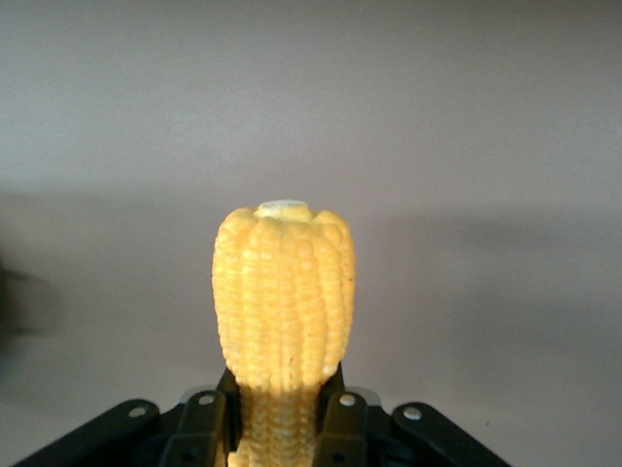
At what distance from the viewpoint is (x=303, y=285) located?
11.4 centimetres

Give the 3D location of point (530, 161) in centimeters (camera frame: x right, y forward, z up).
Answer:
(17.3, 29.8, 5.8)

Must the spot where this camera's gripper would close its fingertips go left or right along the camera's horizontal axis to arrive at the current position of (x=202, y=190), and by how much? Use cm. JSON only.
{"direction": "left", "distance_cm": 9.4}

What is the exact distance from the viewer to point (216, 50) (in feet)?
1.075

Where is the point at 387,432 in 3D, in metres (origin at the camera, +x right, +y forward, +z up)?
(0.021, 0.109, -0.057)

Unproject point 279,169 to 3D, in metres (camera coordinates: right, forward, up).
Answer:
(-0.030, 0.337, 0.058)

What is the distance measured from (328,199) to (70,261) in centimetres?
28.4

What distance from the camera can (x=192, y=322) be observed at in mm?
382

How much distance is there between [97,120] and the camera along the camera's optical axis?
36.0cm

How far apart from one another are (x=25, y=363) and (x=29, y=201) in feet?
0.627

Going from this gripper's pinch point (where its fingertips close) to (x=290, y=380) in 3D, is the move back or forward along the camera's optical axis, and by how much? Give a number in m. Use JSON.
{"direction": "back", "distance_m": 0.044}

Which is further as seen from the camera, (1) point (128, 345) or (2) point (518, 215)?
(1) point (128, 345)

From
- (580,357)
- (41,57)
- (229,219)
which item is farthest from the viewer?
(41,57)

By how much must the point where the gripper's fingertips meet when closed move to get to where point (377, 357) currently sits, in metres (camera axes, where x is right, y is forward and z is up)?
(0.071, 0.188, -0.055)

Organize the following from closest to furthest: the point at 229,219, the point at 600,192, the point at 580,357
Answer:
the point at 229,219
the point at 600,192
the point at 580,357

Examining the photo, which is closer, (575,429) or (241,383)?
(241,383)

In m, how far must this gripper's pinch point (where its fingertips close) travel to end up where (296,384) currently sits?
0.044

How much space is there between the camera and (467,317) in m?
0.329

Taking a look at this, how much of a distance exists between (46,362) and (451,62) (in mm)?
519

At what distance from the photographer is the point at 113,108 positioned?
35.5 centimetres

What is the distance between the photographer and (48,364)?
42.6cm

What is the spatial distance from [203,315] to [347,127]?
0.229 metres

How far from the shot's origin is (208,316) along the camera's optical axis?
0.377 metres

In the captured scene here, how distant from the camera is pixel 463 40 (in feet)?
0.958

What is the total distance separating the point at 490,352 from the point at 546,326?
0.051 meters

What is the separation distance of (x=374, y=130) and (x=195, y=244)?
0.198m
